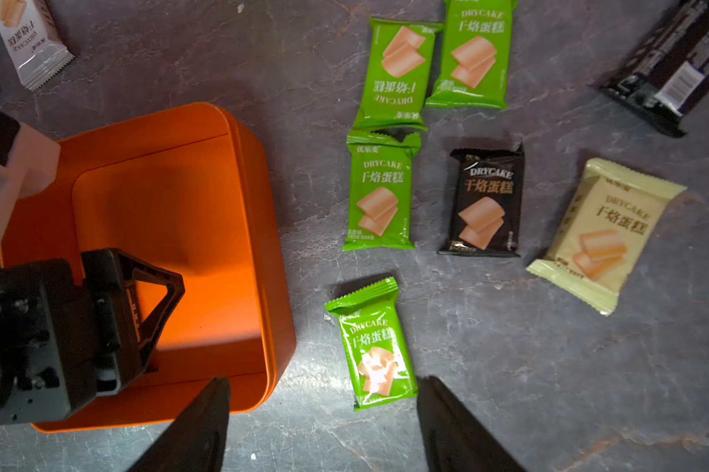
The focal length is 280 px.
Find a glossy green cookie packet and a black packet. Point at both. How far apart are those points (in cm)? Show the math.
Glossy green cookie packet: at (402, 50), depth ≈ 20.1 cm
Black packet: at (491, 169), depth ≈ 18.8 cm
Difference across the image ≈ 9.9 cm
Depth difference = 20.1 - 18.8 = 1.3 cm
Distance = √(difference across the image² + depth difference²) = √(9.9² + 1.3²) = 10.0 cm
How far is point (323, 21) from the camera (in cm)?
22.5
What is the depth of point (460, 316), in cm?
21.0
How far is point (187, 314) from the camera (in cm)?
23.9
